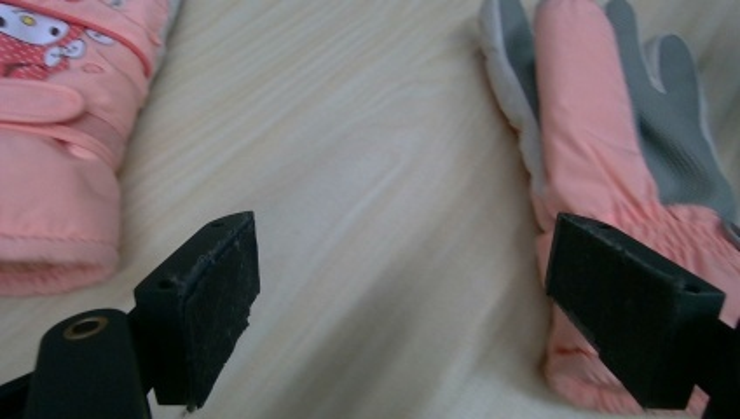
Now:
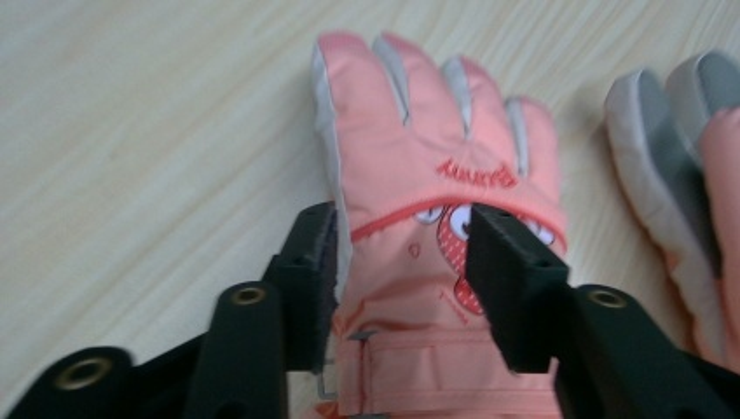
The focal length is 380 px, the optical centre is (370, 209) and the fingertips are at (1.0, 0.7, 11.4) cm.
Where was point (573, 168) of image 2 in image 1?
[453, 74]
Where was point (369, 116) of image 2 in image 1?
out of view
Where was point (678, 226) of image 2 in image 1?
[519, 99]
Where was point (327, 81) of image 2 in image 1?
out of view
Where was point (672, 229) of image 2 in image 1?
[516, 104]
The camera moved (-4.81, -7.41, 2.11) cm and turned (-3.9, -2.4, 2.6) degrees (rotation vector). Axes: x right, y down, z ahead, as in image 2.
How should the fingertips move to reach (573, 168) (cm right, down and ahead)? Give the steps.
Same point in image 1: (453, 74)
Lens distortion: small
Without the rotation = (453, 74) rotated by (3.9, 2.4, -2.6) degrees = (465, 38)
Disparity in y = 38 - 168 = -130 px
Pixels from centre = 38 - 209 = -171 px
Depth = (focal length · move down - pixels from centre · move ahead) / disparity = (380 · (-7.41) - (-171) · 2.11) / (-130) = (-2815.8 - (-360.81)) / (-130) = -2454.99 / (-130) = 18.9 cm
Right of the camera = (x - centre x) · depth / focal length = (573 - 370) · 18.9 / 380 = 10.1 cm
Down from the camera = (y - centre y) · depth / focal length = (168 - 209) · 18.9 / 380 = -2.0 cm
From the fingertips = (right, down, depth) - fingertips = (10.1, -2.0, 18.9) - (1.0, 0.7, 11.4) = (9.1, -2.7, 7.5) cm
Between the fingers? no
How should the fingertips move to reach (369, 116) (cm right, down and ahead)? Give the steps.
Same point in image 1: out of view, so can't triangulate
Estimated depth ≈ 15.0 cm
Right of the camera = (x - centre x) · depth / focal length = (369 - 370) · 15.0 / 380 = 0.0 cm
Down from the camera = (y - centre y) · depth / focal length = (116 - 209) · 15.0 / 380 = -3.7 cm
From the fingertips = (right, down, depth) - fingertips = (0.0, -3.7, 15.0) - (1.0, 0.7, 11.4) = (-1.0, -4.4, 3.6) cm
Between the fingers? no
